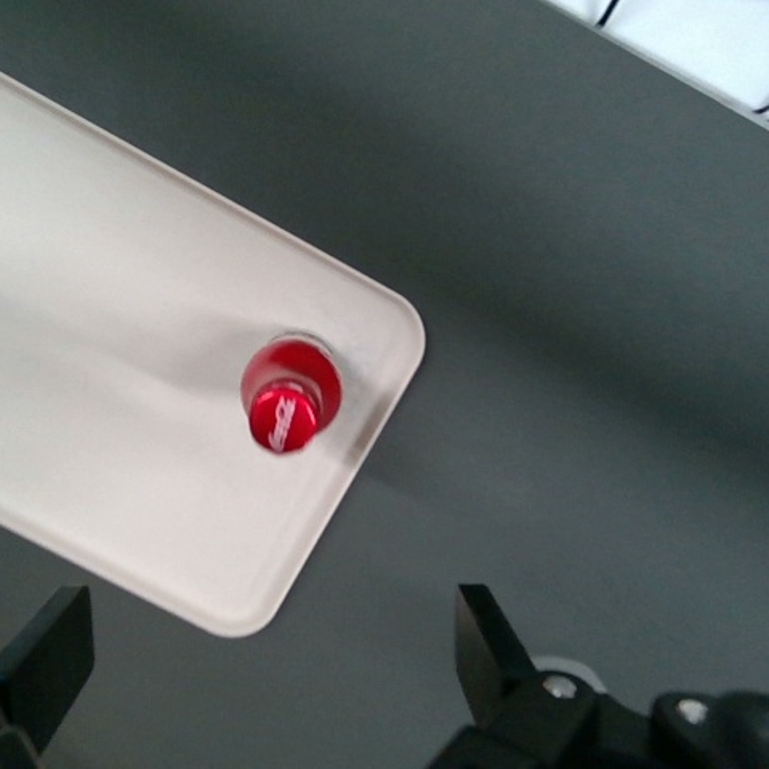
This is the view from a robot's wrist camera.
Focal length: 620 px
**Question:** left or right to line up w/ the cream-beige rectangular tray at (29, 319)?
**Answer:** left

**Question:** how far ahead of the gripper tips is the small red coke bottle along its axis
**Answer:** 10.0 cm

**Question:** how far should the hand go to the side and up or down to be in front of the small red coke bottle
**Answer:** right: 0.4 cm and up: 4.3 cm

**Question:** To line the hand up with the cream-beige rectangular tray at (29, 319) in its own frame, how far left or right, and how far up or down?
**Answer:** left: 17.6 cm and up: 6.4 cm

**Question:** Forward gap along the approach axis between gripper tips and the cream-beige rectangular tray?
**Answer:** 26.4 cm

